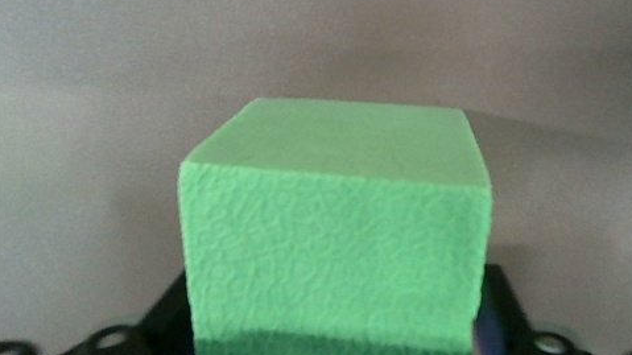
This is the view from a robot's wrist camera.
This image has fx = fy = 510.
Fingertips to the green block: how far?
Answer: 0.074 m.
